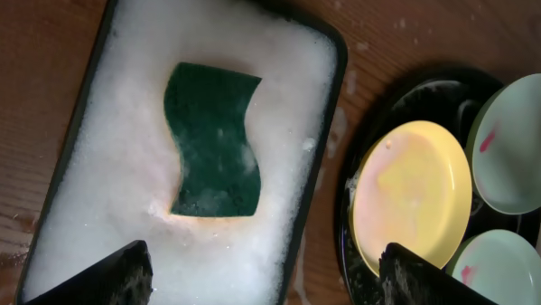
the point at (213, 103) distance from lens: 0.22 metres.
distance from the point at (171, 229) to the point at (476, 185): 0.37 metres.
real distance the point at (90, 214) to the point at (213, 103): 0.12 metres.
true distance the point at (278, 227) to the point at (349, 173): 0.10 metres.
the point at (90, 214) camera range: 0.20 metres.
